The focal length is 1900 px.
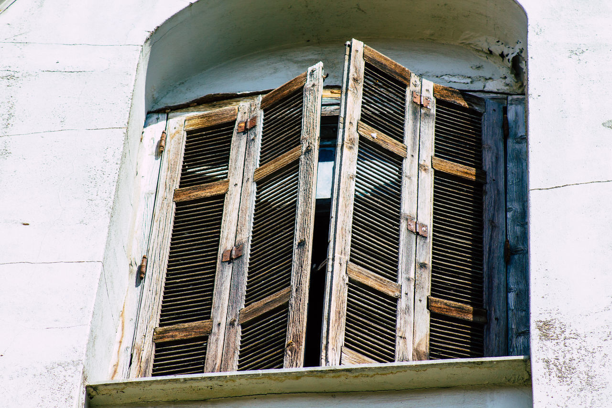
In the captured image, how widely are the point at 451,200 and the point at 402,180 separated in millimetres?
351

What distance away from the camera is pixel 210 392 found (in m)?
9.60

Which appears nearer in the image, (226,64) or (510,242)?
(510,242)

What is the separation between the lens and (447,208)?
1182 cm

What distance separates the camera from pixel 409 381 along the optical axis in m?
9.37

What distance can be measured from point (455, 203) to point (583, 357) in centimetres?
293

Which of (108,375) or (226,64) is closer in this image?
(108,375)

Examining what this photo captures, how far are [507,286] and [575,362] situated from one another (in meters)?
2.11

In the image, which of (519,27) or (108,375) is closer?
(108,375)

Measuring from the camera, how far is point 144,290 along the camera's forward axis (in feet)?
37.8

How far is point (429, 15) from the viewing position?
14.0 meters

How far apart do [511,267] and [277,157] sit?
170cm

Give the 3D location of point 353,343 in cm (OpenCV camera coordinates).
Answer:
(25, 75, 1019)

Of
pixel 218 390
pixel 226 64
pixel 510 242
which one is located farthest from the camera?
pixel 226 64

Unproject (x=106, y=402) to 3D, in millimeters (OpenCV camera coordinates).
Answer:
(-1025, 1021, 9789)

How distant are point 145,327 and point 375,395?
2.20 m

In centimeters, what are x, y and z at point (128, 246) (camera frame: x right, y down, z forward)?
(-110, 26, 1179)

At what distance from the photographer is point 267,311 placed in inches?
413

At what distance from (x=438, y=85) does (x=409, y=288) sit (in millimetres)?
2579

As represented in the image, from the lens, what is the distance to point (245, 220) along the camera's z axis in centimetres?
1170

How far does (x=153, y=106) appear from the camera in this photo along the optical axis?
13633 millimetres

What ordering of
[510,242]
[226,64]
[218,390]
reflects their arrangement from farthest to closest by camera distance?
1. [226,64]
2. [510,242]
3. [218,390]

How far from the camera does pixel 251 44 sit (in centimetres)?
1439
